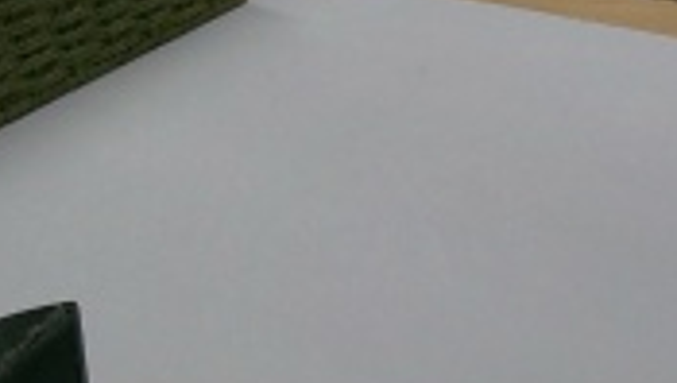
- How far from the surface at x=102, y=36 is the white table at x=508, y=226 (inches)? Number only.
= 11.4
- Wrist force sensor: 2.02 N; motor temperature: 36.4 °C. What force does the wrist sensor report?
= The wrist sensor reports a force of 2.02 N.
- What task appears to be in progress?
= No clear task is visible.
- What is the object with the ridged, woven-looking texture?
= It cannot be identified with certainty, but it appears to be a green, straight-edged item resembling a woven mat or the side of a basket.
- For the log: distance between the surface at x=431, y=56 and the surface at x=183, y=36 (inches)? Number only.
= 6.7
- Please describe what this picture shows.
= The picture shows a mostly bare, pale grey surface with a green textured object at the upper left, a tan area at the upper right, and a dark object at the lower left.
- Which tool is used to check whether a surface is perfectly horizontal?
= A spirit level.
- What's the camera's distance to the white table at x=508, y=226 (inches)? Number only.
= 13.5
